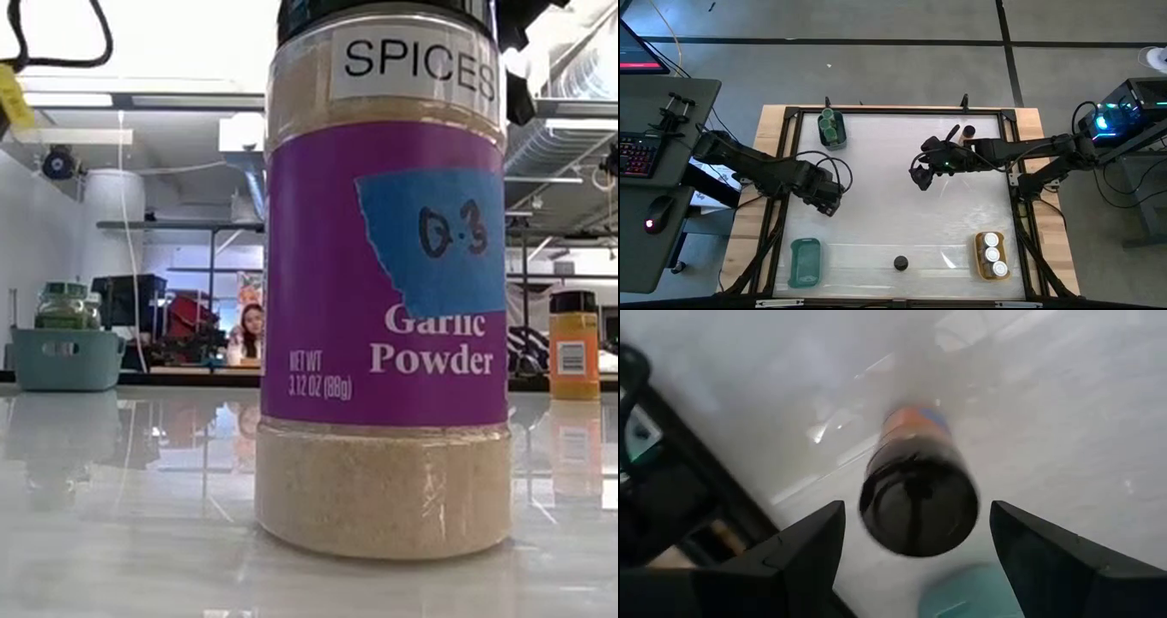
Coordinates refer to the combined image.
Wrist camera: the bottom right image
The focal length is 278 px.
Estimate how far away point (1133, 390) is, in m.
0.180
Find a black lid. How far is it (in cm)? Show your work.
Position in the image: (918, 502)
Edge pixels: (869, 530), (969, 480)
Apparent span = √((969 − 869)² + (530 − 480)²) = 112 px
Physical span ≈ 4.1 cm
Distance = focal length × physical span / apparent span = 278 × 4.1 / 112 = 10.2 cm
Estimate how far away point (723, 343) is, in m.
0.183
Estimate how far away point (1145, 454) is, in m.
0.197
